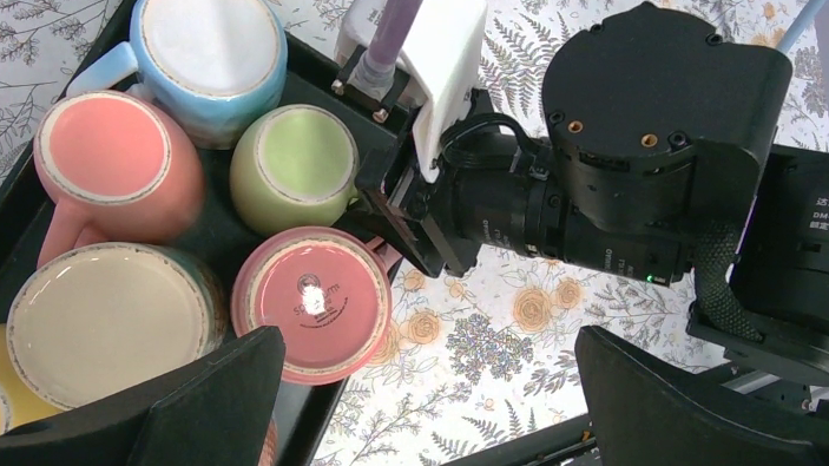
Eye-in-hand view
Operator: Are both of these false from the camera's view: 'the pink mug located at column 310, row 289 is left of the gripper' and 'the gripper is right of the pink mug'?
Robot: no
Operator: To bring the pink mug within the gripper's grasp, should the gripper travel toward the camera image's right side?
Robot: no
